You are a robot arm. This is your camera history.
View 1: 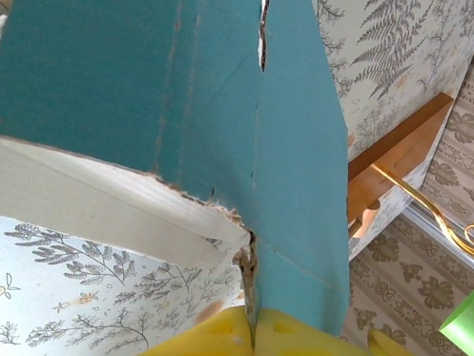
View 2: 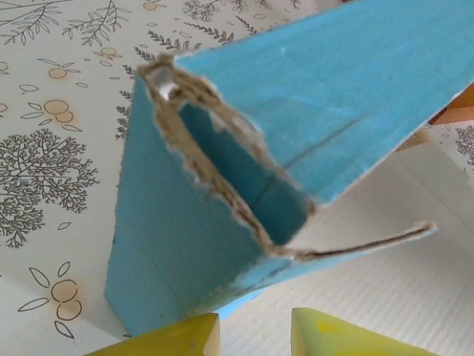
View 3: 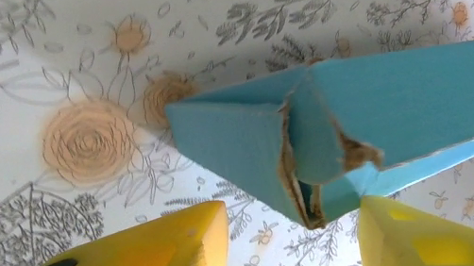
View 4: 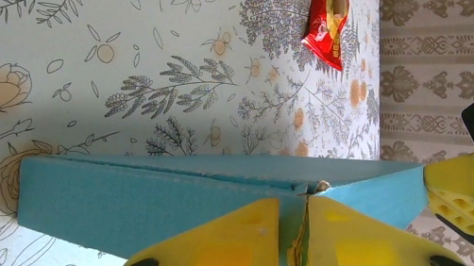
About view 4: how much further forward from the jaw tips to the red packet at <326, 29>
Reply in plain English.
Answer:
Something like 30.7 centimetres.
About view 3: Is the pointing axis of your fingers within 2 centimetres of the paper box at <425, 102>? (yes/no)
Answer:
no
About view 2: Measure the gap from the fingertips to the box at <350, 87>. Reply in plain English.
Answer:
Estimated at 6.4 centimetres.
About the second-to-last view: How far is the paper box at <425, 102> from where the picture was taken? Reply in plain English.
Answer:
It's about 10.1 centimetres away.
